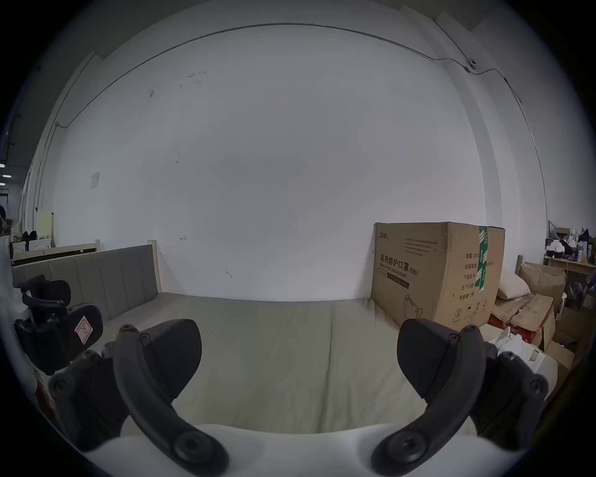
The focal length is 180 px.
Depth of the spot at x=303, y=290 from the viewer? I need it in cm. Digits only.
106.7
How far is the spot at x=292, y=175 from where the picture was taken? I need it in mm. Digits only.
1017
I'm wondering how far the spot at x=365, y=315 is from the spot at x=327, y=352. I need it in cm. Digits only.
36.8
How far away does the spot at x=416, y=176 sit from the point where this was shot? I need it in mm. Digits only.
1032
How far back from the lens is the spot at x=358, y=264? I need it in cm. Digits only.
107.3
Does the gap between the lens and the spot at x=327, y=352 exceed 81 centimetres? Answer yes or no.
no
